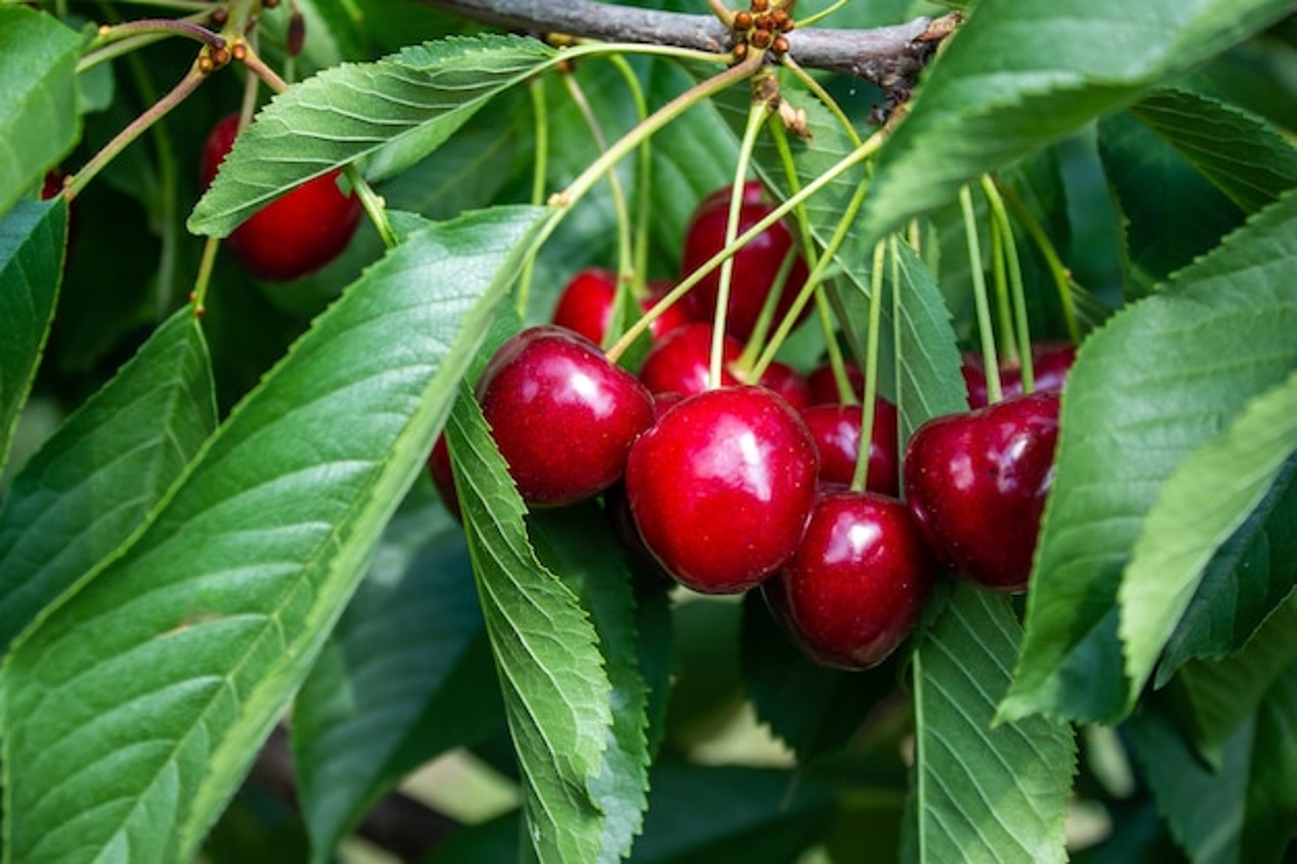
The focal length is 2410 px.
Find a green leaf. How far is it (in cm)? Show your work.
Position in the image: (363, 119)
Edge pixels: (189, 218), (541, 44)
Size in pixels = sqrt((541 - 189)**2 + (218 - 44)**2) = 393 px
Physical size ~ 4.7 cm
Depth = focal length * physical size / size in pixels = 2410 * 4.7 / 393 = 28.8 cm
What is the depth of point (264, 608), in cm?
25.8
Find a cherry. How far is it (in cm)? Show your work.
Position in the image: (724, 487)
Edge pixels: (693, 589), (755, 386)
Size in pixels = sqrt((755 - 693)**2 + (589 - 386)**2) = 212 px
Physical size ~ 2.5 cm
Depth = focal length * physical size / size in pixels = 2410 * 2.5 / 212 = 28.4 cm
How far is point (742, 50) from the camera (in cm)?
30.7
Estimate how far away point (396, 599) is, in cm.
39.4
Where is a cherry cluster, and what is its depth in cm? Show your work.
Position in the image: (765, 454)
Edge pixels: (492, 361), (1032, 548)
Size in pixels = sqrt((1032 - 492)**2 + (548 - 361)**2) = 571 px
Physical size ~ 6.9 cm
Depth = focal length * physical size / size in pixels = 2410 * 6.9 / 571 = 29.1 cm
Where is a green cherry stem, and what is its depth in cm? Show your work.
Position in the image: (730, 237)
Edge pixels: (709, 386), (755, 102)
Size in pixels = sqrt((755 - 709)**2 + (386 - 102)**2) = 288 px
Physical size ~ 3.6 cm
Depth = focal length * physical size / size in pixels = 2410 * 3.6 / 288 = 30.1 cm
